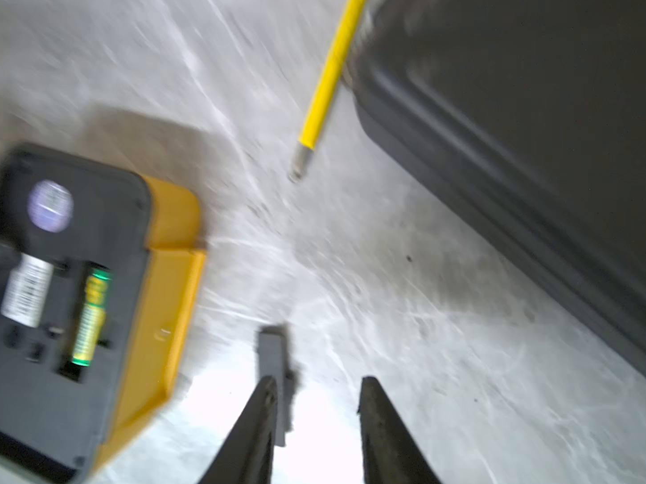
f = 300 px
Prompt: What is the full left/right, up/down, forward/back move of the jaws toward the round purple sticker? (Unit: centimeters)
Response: 13.8 centimetres to the left / 2.7 centimetres up / 8.0 centimetres forward

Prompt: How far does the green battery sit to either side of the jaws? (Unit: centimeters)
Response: 11.2 centimetres to the left

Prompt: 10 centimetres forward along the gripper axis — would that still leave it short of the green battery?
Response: no

